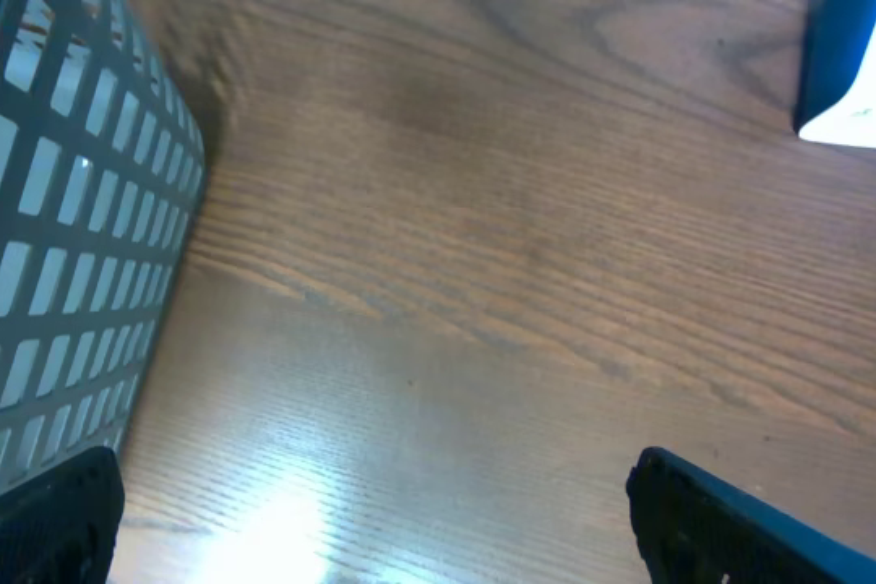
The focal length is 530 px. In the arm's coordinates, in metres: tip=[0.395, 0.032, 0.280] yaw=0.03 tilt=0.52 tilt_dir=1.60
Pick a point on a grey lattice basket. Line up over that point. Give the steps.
Grey lattice basket: pixel (0, 346)
Going straight down, the gripper lands at: (367, 365)
Error right in the picture ≈ -0.131 m
Error up in the picture ≈ 0.020 m
Picture right, in the arm's axes = (cos(yaw), sin(yaw)) = (cos(0.03), sin(0.03)) = (1.000, 0.030)
Picture up, in the arm's axes = (-sin(yaw), cos(yaw)) = (-0.030, 1.000)
Move = error right · picture right + error up · picture up = -0.131 · (1.000, 0.030) + 0.020 · (-0.030, 1.000) = (-0.132, 0.016) m
Goal = tip + move = (0.395, 0.032) + (-0.132, 0.016) = (0.263, 0.048) m
Length of the move = √((-0.132)² + 0.016²) = 0.133 m
Lined up before the move (within 0.02 m)? 0.133 ≥ 0.02, so no
